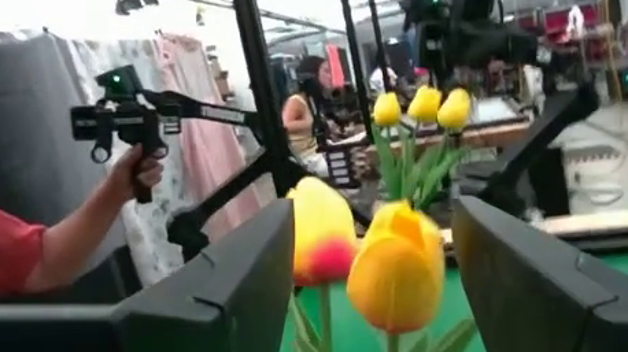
For the log: distance between the point at 531,8 and the point at 154,244? Use centimetres.
=> 478 cm
I want to know how far the point at 277,3 is from the camera. Use centimetres.
=> 513 cm
what depth is the point at 36,74 at
Use centimetres.
=> 244 cm
What depth does the camera see the point at 531,8 at? Use centimetres.
=> 502 cm
Work out how far the point at 213,288 is from the camera's viewpoint. Use centimetres.
=> 6 cm
I want the one farther from the camera, the point at 111,259 or the point at 19,51.
=> The point at 111,259
Can you tell how far the point at 154,244 is from the camera? Use centimetres.
=> 314 cm
